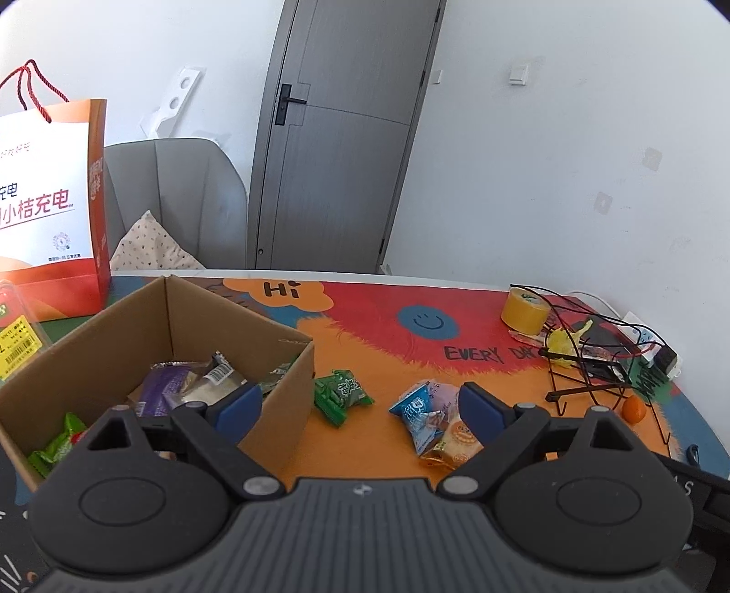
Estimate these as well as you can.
So how far away from us is point (x=457, y=253) in this picture? Tell me briefly.
Looks like 1412 millimetres.
So how far away from us is the green packet at pixel (x=340, y=396) in this picture? Tell me briefly.
Looks like 297 millimetres.
So how far away from us is the box at pixel (x=91, y=338) in this picture? Tell me briefly.
Looks like 191 millimetres.
So how far away from us is point (x=450, y=304) in this picture? Tell me briefly.
Looks like 561 millimetres.
So how far away from us is point (x=388, y=79) in this picture? Tell me briefly.
Looks like 1588 millimetres.
